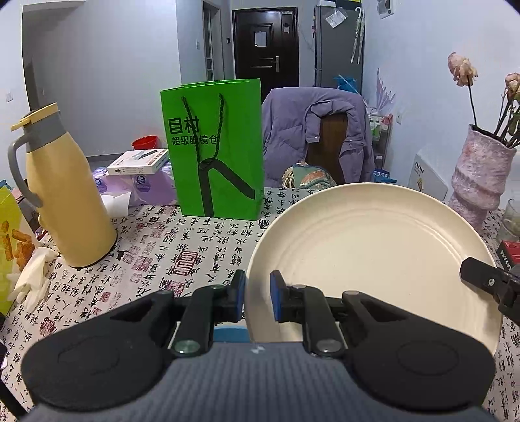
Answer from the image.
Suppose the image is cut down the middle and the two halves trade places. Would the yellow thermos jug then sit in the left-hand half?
no
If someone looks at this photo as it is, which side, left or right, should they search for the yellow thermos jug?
left
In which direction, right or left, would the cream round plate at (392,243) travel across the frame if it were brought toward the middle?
left
